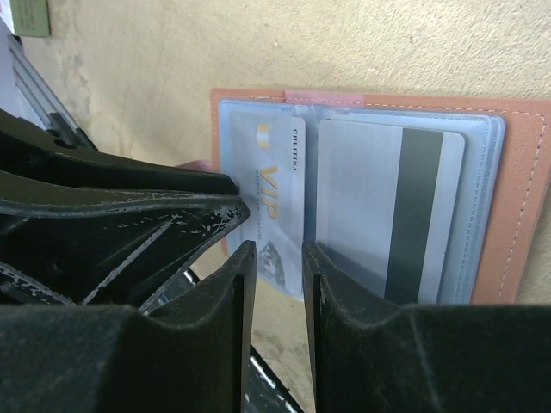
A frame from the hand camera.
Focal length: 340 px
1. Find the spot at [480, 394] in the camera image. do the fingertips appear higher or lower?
The fingertips are higher in the camera image.
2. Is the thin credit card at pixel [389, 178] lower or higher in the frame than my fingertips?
In the frame, the thin credit card at pixel [389, 178] appears higher than the fingertips.
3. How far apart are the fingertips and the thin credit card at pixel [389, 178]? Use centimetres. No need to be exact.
It's 6 cm.
